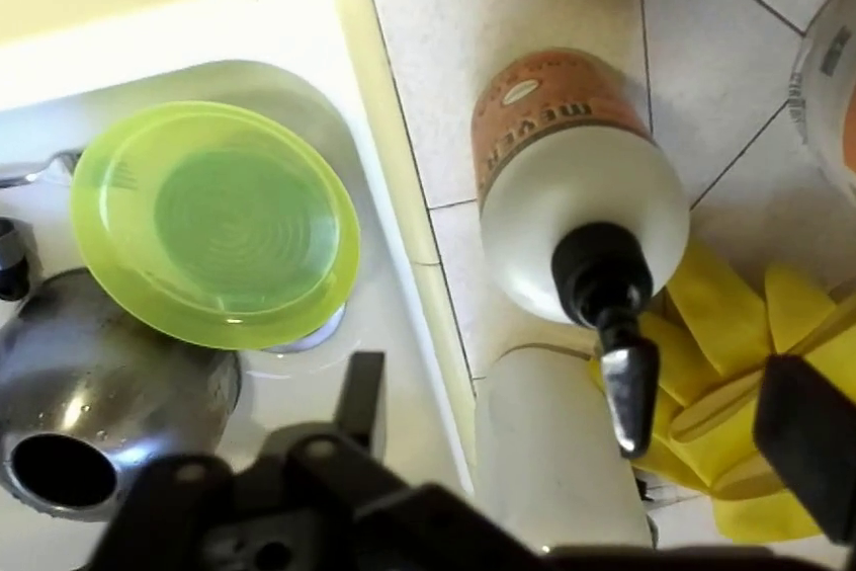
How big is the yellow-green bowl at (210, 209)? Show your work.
Physical size ≈ 18.1 cm
Opposite edges: (72, 225), (357, 225)
Apparent size = 357 - 72 = 285 px
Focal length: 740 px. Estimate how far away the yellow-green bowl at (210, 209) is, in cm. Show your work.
Distance from the camera = focal length * physical size / apparent size = 740 * 18.1 / 285 = 47.0 cm
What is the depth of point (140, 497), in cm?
10.4
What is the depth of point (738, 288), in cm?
35.0
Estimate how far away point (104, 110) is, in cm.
49.8
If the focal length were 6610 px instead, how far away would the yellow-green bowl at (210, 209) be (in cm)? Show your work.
Distance from the camera = focal length * physical size / apparent size = 6610 * 18.1 / 285 = 419.8 cm
